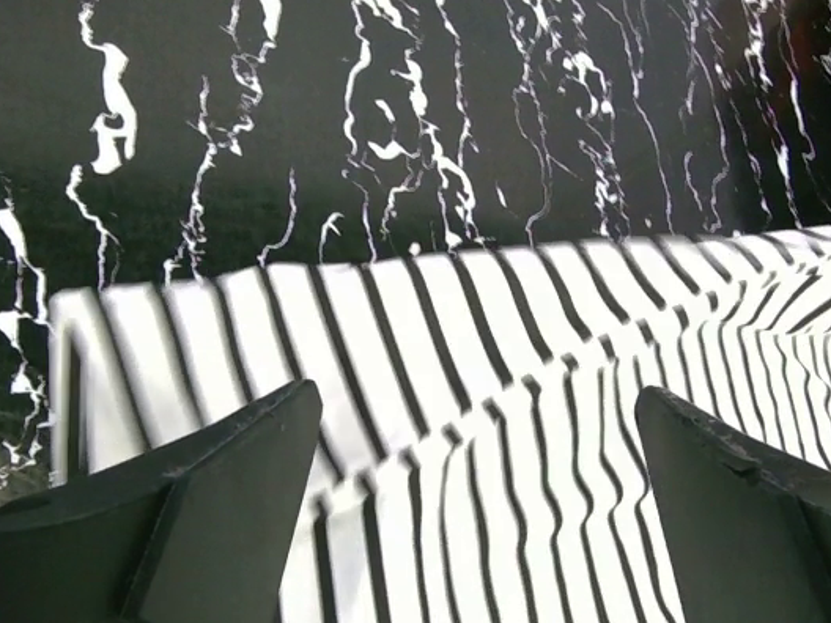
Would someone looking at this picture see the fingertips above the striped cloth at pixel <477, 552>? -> Yes.
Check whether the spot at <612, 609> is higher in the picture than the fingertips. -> No.
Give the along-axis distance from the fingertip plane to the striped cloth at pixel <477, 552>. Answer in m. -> 0.011 meters.
